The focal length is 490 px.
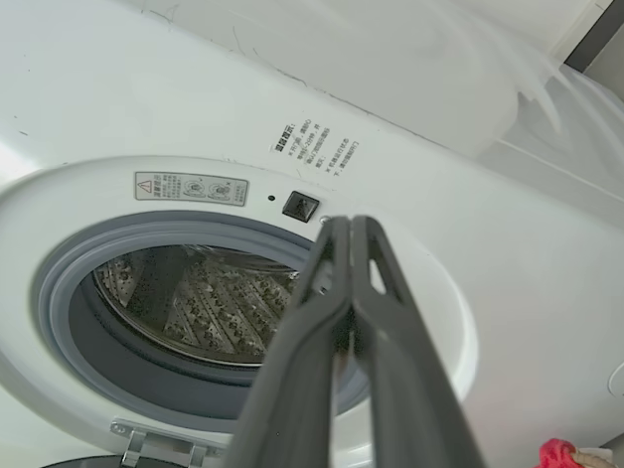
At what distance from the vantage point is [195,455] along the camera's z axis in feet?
2.04

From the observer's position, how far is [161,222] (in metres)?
0.39

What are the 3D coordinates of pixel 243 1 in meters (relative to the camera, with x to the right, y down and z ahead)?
(-0.046, -0.158, 0.328)

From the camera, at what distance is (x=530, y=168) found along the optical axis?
347 mm

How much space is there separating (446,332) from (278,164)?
9.54 inches

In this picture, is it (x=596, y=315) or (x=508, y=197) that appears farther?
(x=596, y=315)

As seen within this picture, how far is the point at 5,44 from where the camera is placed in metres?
0.28

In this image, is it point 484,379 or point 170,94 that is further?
point 484,379

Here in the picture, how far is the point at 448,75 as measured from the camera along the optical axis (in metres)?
0.42

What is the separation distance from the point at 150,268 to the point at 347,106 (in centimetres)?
50.3

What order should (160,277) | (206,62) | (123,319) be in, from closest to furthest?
(206,62) < (123,319) < (160,277)

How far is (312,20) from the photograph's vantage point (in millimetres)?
363

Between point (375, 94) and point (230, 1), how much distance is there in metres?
0.11

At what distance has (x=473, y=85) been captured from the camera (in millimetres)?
433

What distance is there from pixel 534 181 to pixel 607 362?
22.6 cm

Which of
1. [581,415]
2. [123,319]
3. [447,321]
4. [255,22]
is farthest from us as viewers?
[123,319]

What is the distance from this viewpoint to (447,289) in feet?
1.35

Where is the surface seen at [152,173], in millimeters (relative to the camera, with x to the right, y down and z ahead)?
(-113, -43, 355)

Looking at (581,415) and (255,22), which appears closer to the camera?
(255,22)

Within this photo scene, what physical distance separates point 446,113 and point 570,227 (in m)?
0.12

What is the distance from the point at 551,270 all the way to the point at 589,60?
674mm

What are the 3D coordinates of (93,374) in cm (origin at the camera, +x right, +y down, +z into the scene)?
(-22.8, 14.6, 54.0)

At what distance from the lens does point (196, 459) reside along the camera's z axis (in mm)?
619
